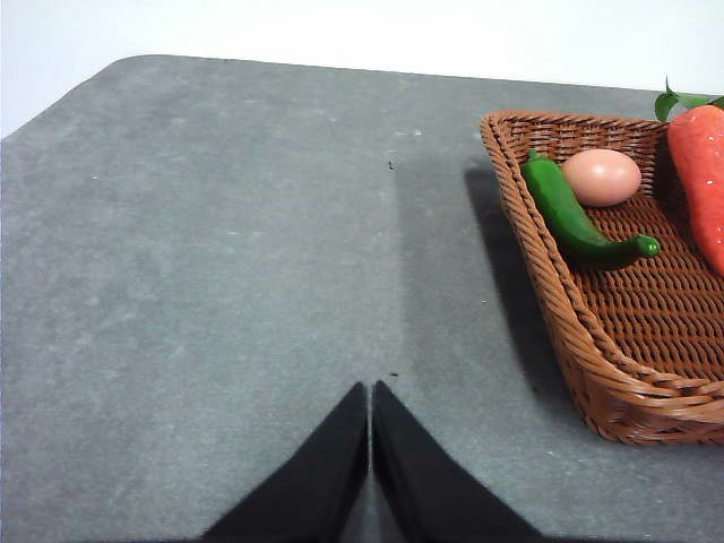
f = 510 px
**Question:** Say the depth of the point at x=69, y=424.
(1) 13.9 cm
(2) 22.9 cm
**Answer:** 2

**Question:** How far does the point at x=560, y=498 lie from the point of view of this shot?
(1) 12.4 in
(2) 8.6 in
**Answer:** 2

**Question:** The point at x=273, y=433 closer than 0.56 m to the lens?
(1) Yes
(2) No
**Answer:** 1

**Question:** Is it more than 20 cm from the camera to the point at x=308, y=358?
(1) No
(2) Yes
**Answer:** 2

